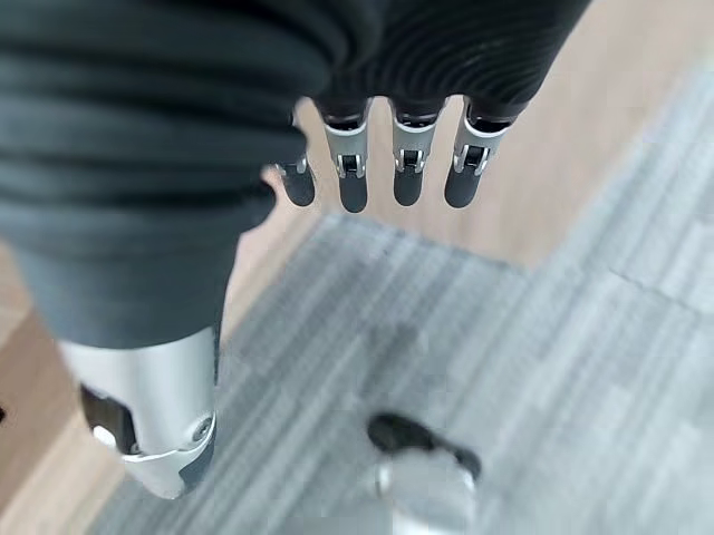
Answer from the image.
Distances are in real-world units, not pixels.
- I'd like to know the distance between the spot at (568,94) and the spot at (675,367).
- 20.6 in
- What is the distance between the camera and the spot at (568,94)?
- 10.8 in
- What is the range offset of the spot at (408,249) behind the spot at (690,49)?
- 18.0 in
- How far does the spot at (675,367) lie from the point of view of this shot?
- 21.5 in
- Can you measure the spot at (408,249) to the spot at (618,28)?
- 18.2 in
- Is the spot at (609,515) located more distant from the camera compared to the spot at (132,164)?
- yep
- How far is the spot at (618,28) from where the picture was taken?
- 8.6 in
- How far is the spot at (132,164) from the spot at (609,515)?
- 28.2 in
